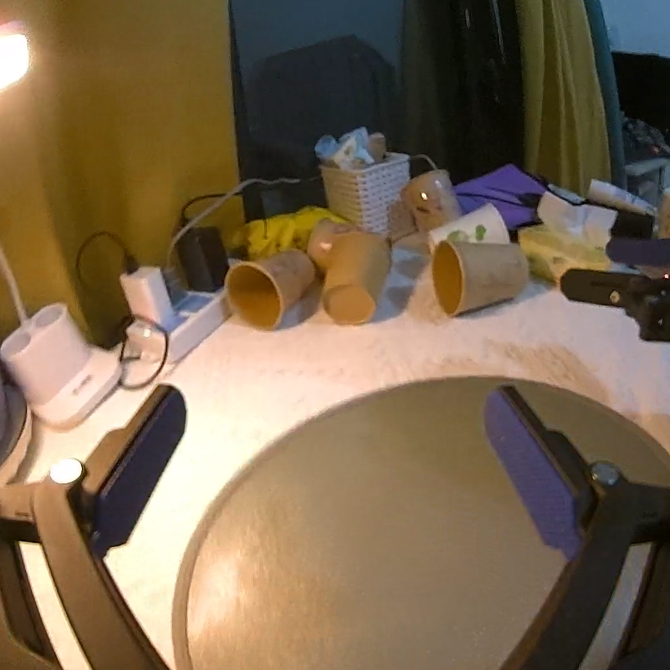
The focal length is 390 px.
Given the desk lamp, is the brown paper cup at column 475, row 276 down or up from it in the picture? up
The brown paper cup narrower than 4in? yes
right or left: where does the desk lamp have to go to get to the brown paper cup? right
